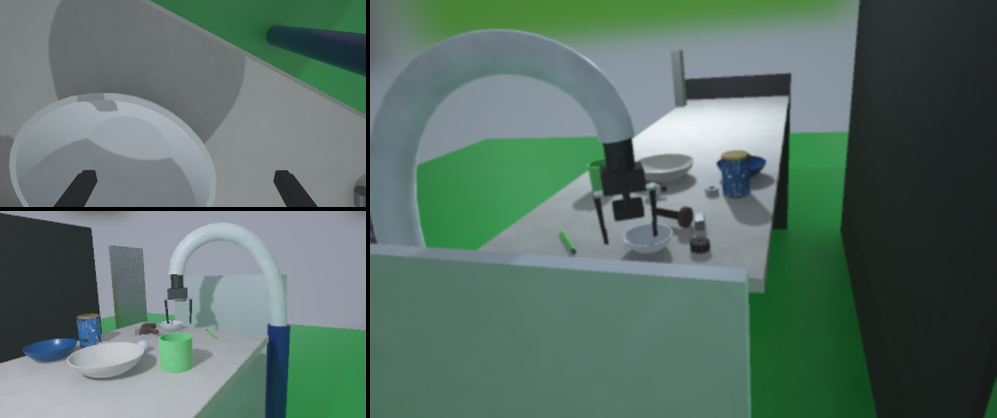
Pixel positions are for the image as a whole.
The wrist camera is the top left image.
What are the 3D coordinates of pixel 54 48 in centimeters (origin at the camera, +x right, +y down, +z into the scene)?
(-6.8, -2.9, 11.5)

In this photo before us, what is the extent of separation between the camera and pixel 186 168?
0.423 ft

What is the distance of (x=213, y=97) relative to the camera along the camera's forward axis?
4.92 inches

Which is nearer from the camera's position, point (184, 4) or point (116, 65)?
point (116, 65)

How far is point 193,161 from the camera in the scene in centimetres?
12.1

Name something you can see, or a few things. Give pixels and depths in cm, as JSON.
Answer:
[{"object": "bowl", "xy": [118, 153], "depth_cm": 13.5}]

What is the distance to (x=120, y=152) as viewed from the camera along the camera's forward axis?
0.13m

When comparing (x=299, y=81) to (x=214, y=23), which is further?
(x=214, y=23)

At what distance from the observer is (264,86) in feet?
0.40

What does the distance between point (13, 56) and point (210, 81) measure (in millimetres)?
107

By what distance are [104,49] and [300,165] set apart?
0.462 ft

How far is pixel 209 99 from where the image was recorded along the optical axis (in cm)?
12.5

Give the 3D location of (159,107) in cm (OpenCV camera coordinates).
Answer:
(-1.0, 0.2, 9.2)

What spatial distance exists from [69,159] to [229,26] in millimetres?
947

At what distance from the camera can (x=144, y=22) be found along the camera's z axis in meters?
0.11

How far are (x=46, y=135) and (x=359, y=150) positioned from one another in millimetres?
185

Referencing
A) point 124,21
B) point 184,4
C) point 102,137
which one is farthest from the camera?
point 184,4

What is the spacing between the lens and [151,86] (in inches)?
4.82
